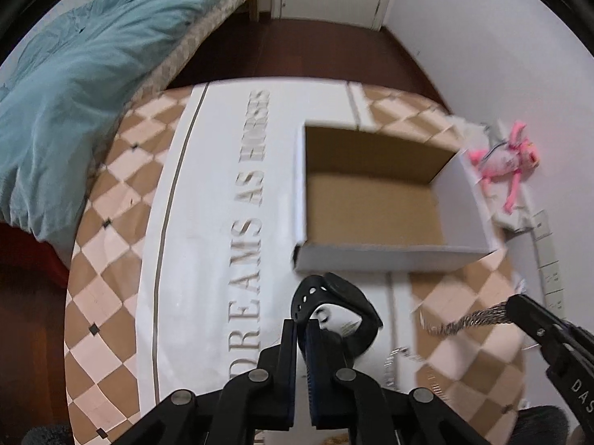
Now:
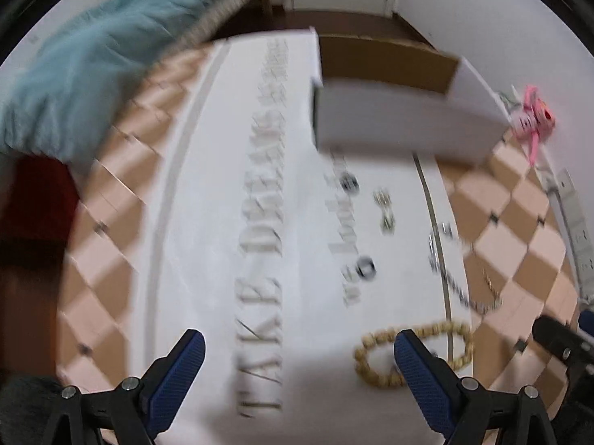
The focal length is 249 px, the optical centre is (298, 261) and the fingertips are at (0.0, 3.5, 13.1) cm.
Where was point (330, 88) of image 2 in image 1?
[312, 246]
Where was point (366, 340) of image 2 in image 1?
[328, 443]
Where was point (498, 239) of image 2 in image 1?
[453, 345]
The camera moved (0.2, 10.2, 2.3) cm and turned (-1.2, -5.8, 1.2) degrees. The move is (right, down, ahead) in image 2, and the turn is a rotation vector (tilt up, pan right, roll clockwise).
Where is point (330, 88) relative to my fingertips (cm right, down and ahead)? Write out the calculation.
Same point in image 1: (312, 246)
Lens distortion: too large to triangulate
Depth by eye ≈ 13.6 cm
Right of the camera ≈ 2.1 cm
Down from the camera ≈ -11.5 cm
From the fingertips = (right, down, depth) - fingertips = (2.1, -11.5, 13.6) - (0.0, 3.5, 13.1) = (2.1, -15.0, 0.5) cm
Would closing now pinch that exact spot? no
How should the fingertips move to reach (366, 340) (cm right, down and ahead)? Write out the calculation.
Same point in image 1: (328, 443)
Lens distortion: too large to triangulate
Depth by eye ≈ 15.2 cm
Right of the camera ≈ 4.4 cm
Down from the camera ≈ 5.2 cm
From the fingertips = (right, down, depth) - fingertips = (4.4, 5.2, 15.2) - (0.0, 3.5, 13.1) = (4.4, 1.7, 2.1) cm
Would closing now pinch that exact spot? no
